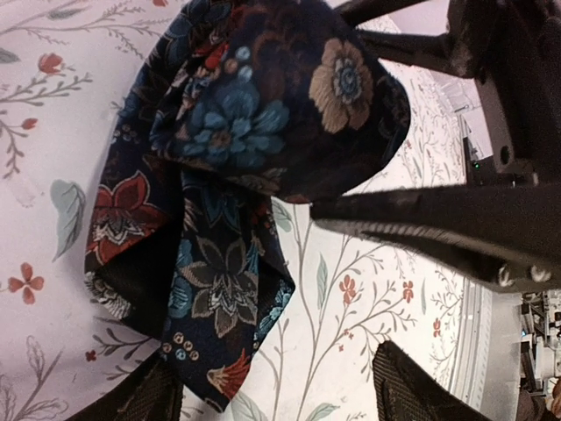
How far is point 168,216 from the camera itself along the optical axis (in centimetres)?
9.4

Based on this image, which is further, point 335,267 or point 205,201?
point 335,267

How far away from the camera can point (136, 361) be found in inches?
3.40

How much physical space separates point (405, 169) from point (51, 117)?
0.265m

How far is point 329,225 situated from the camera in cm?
8.1

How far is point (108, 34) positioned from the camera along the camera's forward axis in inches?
4.35

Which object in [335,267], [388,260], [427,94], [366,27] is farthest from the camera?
[427,94]

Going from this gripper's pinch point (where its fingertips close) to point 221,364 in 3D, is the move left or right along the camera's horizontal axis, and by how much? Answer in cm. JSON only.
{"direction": "left", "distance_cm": 1.7}

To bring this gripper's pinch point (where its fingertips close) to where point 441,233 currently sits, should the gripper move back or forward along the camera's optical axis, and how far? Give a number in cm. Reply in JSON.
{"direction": "back", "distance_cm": 3.5}

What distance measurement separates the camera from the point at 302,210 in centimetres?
15.7

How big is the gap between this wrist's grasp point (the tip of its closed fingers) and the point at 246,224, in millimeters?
49

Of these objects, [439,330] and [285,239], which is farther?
[439,330]

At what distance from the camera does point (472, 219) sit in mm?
54

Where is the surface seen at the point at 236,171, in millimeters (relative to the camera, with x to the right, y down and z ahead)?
(-11, -9, 80)

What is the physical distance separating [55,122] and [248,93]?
0.270 ft

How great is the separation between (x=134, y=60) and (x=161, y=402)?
0.454ft

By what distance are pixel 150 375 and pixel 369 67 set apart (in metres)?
0.107

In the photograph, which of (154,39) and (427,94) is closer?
(154,39)

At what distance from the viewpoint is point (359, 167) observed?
3.62 inches

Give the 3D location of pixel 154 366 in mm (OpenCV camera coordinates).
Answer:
(-36, 46, 73)

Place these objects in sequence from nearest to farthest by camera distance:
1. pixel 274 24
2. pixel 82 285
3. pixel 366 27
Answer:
pixel 274 24
pixel 82 285
pixel 366 27

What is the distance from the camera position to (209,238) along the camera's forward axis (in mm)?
91

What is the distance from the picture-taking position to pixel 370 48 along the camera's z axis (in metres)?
0.109

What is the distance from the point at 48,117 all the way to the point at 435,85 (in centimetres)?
55.0

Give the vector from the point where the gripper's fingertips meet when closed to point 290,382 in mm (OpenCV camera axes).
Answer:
(6, 29, 28)

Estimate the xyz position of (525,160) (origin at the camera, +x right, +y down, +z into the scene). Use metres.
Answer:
(0.093, -0.017, 0.084)

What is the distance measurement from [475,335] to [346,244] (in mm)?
269
